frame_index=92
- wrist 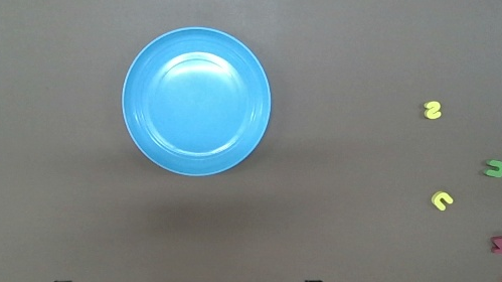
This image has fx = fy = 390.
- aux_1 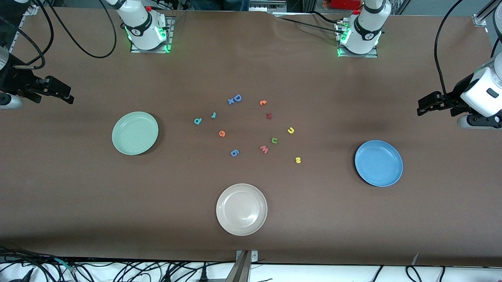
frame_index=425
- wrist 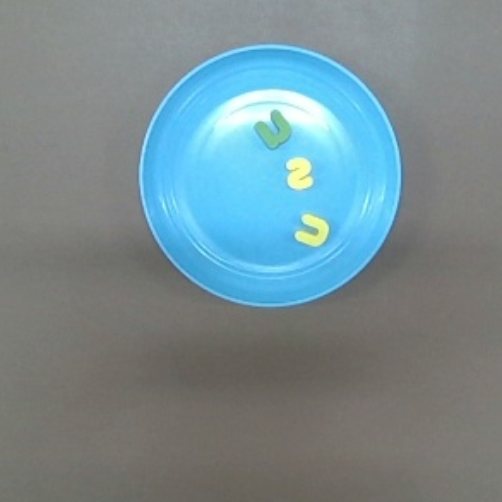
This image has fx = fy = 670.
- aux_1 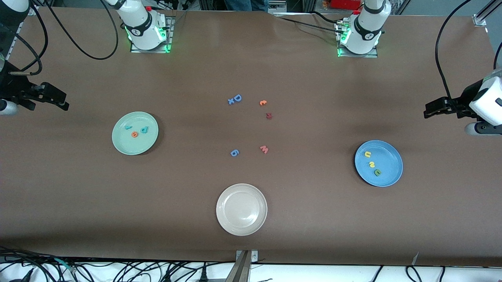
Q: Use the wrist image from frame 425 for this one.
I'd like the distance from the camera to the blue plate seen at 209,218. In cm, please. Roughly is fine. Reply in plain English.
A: 52 cm.
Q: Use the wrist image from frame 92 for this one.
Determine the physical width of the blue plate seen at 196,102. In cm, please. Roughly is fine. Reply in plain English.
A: Roughly 20 cm.
